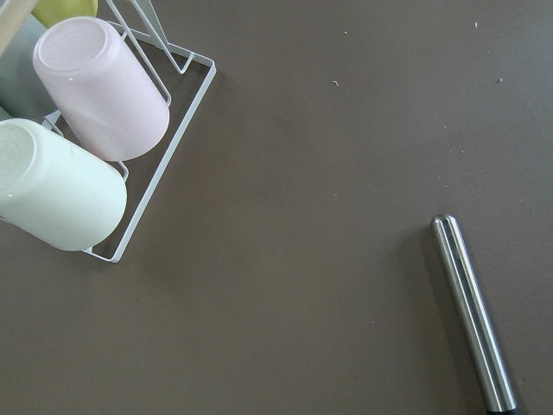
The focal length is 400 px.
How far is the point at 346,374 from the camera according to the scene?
35.6 centimetres

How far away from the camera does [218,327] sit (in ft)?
1.20

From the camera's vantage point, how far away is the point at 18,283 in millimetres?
376

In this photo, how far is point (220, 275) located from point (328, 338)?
115mm

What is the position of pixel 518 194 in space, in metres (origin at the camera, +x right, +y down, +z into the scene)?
(0.238, -0.016, 0.397)

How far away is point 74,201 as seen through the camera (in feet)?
0.85

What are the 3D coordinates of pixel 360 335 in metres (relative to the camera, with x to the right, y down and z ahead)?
(0.076, 0.113, 0.364)

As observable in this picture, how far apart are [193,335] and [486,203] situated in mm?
307

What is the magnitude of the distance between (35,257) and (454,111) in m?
0.44

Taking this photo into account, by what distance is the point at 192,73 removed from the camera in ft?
1.41

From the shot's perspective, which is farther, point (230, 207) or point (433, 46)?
point (433, 46)

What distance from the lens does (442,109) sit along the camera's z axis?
0.42 metres

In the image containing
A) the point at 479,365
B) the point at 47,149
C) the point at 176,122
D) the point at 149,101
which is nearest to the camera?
the point at 47,149

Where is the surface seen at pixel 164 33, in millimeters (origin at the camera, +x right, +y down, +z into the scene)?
(-124, -194, 441)

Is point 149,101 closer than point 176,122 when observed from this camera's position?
Yes

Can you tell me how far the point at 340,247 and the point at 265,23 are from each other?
0.26 metres

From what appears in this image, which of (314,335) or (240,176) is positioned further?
(240,176)

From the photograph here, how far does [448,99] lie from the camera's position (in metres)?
0.42

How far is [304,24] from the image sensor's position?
44.6 centimetres

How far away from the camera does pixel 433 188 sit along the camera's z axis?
399 millimetres

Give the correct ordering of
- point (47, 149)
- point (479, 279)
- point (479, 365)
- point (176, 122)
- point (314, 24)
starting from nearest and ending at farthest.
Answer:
point (47, 149) < point (479, 365) < point (479, 279) < point (176, 122) < point (314, 24)

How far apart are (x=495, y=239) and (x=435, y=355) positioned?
0.13 metres

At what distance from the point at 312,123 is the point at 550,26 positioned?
29.4cm
